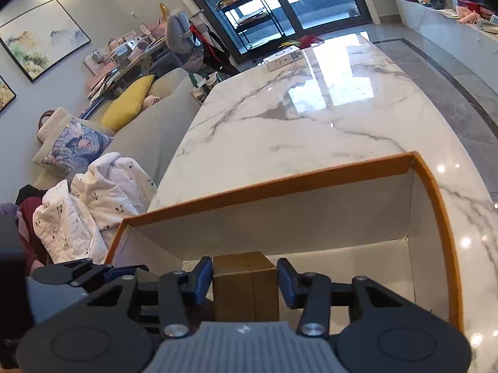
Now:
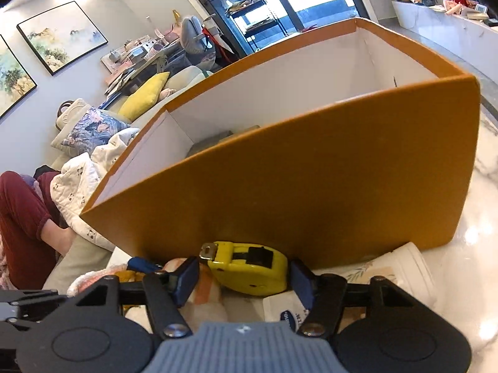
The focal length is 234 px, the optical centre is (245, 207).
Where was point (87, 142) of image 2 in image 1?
[68, 160]
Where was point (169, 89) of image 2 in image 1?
[154, 96]
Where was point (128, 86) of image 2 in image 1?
[112, 89]
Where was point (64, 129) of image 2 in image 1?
[45, 145]
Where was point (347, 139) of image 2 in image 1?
out of view
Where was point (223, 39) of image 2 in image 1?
[212, 37]
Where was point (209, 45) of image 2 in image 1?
[197, 43]
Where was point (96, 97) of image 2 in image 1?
[79, 103]
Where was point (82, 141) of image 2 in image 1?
[63, 160]
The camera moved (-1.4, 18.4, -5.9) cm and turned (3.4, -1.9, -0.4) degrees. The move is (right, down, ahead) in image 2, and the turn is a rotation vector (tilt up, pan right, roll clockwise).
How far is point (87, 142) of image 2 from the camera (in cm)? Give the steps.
Match in image 1: (68, 160)
Lens distortion: too large to triangulate
Depth ≈ 112.6 cm
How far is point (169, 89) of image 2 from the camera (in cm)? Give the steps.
Match in image 1: (154, 96)
Lens distortion: too large to triangulate
Depth ≈ 140.7 cm
